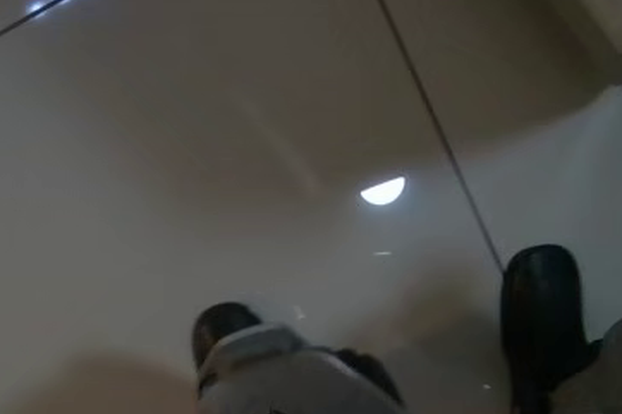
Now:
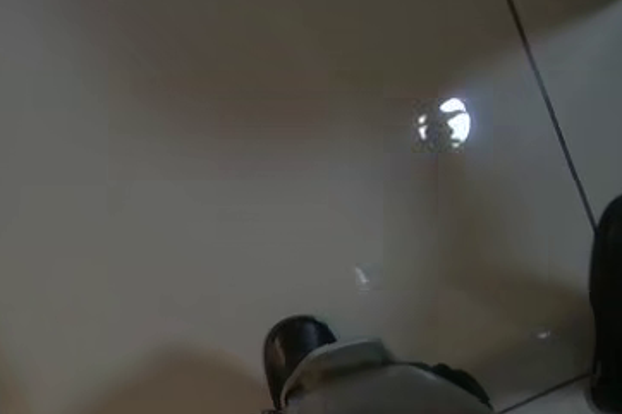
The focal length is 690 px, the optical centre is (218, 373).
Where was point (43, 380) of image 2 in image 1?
out of view
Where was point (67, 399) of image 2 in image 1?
out of view
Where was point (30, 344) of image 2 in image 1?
out of view
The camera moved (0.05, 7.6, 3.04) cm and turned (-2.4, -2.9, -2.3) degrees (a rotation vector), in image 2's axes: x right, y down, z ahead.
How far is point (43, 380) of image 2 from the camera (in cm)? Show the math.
Same point in image 1: out of view, so can't triangulate
Estimated depth ≈ 60.3 cm
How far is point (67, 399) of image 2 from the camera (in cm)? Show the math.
Same point in image 1: out of view, so can't triangulate
Estimated depth ≈ 60.6 cm
